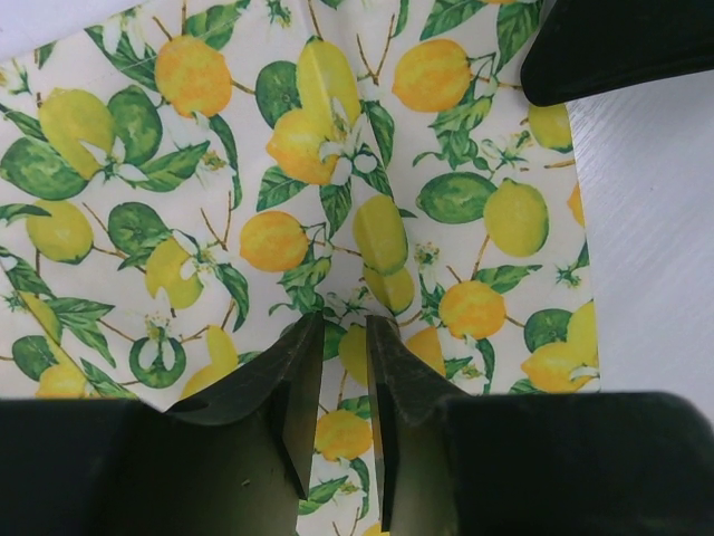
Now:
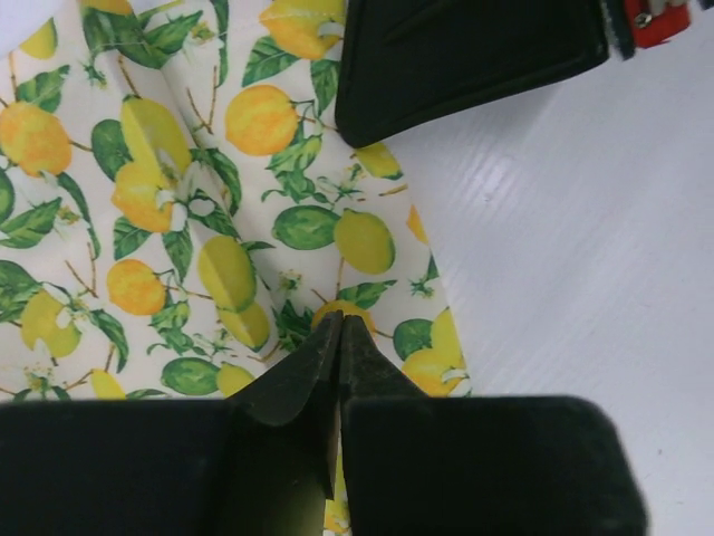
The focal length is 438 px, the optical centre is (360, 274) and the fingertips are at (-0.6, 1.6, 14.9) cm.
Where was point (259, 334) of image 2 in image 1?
[402, 298]
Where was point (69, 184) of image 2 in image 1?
[221, 128]
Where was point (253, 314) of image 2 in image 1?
[401, 278]
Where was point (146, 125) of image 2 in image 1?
[325, 70]
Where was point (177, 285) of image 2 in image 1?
[325, 239]
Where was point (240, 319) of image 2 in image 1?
[386, 281]
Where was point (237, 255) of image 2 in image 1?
[393, 216]
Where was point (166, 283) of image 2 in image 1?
[312, 237]
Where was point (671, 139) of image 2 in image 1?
out of view
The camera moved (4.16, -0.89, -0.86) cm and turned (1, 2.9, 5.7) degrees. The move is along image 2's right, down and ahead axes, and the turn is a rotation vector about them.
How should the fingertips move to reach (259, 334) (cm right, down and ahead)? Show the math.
Same point in image 1: (402, 298)
Lens distortion: small
Corrected for the turn = (402, 298) rotated by (-1, -2.9, -5.7) degrees = (382, 302)
Disparity in x = 382 − 259 = 123 px
Pixels from centre = 382 − 360 = 22 px
Depth = (focal length × move right − pixels from centre × move ahead) ÷ disparity = (438 × 4.16 − 22 × (-0.86)) ÷ 123 = (1822.08 − (-18.92)) ÷ 123 = 1841 ÷ 123 = 15.0 cm
Right of the camera = (x − centre x) × depth ÷ focal length = (259 − 360) × 15.0 ÷ 438 = -3.5 cm
Down from the camera = (y − centre y) × depth ÷ focal length = (334 − 274) × 15.0 ÷ 438 = 2.1 cm
From the fingertips = (right, down, depth) − fingertips = (-3.5, 2.1, 15.0) − (-0.6, 1.6, 14.9) = (-2.9, 0.5, 0.1) cm
Between the fingers? maybe
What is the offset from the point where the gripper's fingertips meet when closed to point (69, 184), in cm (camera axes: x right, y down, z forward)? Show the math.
Same point in image 1: (221, 128)
Lens distortion: small
Corrected for the turn = (221, 128) rotated by (-1, -2.9, -5.7) degrees = (183, 150)
Disparity in x = 183 − 69 = 114 px
Pixels from centre = 183 − 360 = -177 px
Depth = (focal length × move right − pixels from centre × move ahead) ÷ disparity = (438 × 4.16 − (-177) × (-0.86)) ÷ 114 = (1822.08 − 152.22) ÷ 114 = 1669.86 ÷ 114 = 14.6 cm
Right of the camera = (x − centre x) × depth ÷ focal length = (69 − 360) × 14.6 ÷ 438 = -9.7 cm
Down from the camera = (y − centre y) × depth ÷ focal length = (184 − 274) × 14.6 ÷ 438 = -3.0 cm
From the fingertips = (right, down, depth) − fingertips = (-9.7, -3.0, 14.6) − (-0.6, 1.6, 14.9) = (-9.1, -4.6, -0.3) cm
Between the fingers? no
